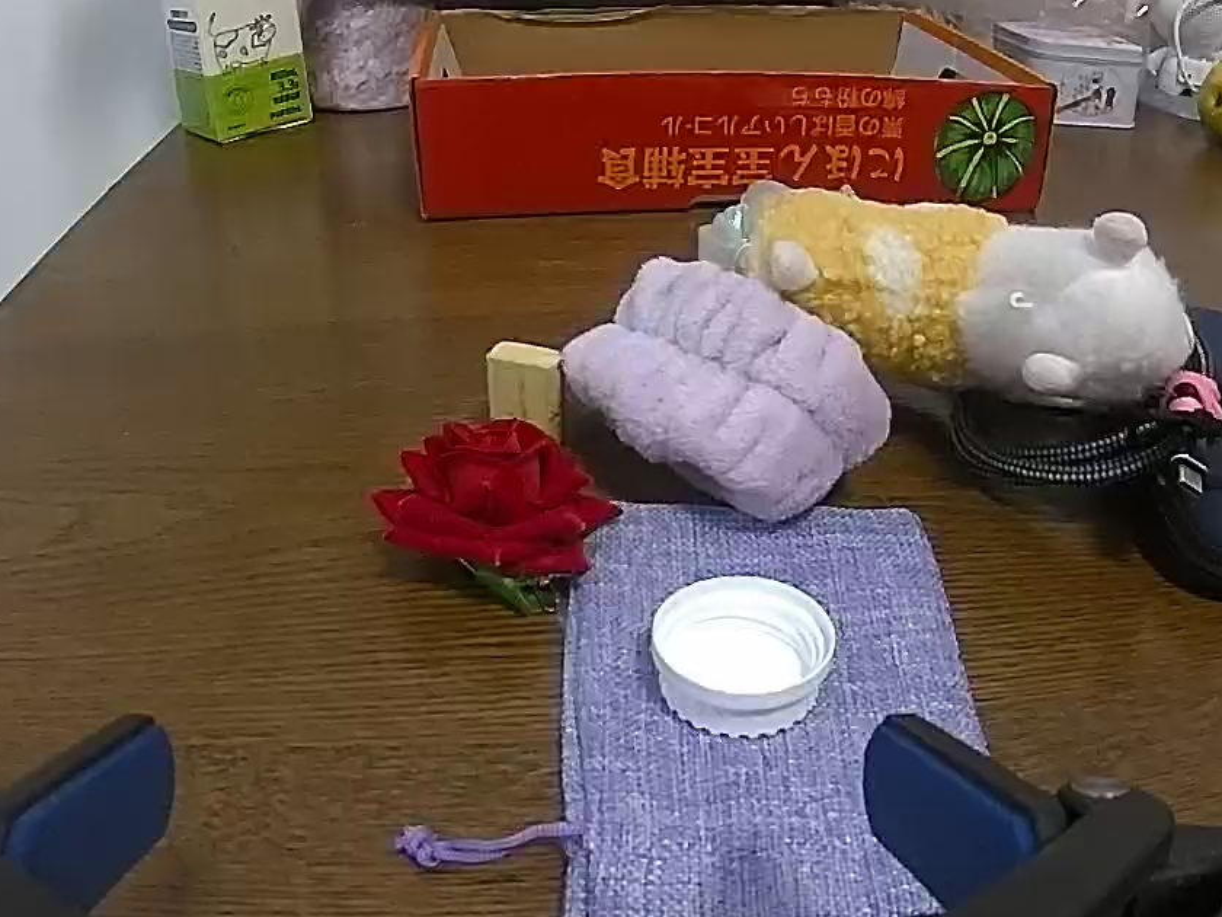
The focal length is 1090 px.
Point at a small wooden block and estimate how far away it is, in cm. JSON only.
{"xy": [522, 383], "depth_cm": 33.0}
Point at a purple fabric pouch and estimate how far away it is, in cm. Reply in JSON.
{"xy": [744, 846], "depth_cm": 20.2}
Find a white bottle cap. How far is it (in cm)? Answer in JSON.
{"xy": [741, 652], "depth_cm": 23.6}
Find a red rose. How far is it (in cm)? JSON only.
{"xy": [493, 492], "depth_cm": 26.9}
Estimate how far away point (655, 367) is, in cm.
29.4
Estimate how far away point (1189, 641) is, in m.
0.249
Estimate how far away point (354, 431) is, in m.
0.359
